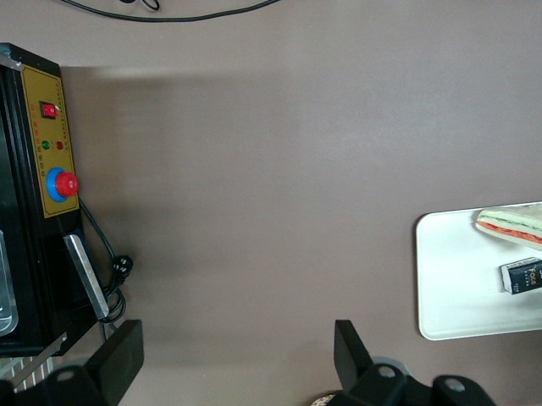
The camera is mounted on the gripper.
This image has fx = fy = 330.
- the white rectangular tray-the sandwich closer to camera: the sandwich
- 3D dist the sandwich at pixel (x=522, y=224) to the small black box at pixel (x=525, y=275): 0.128 meters
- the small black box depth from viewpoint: 0.587 meters
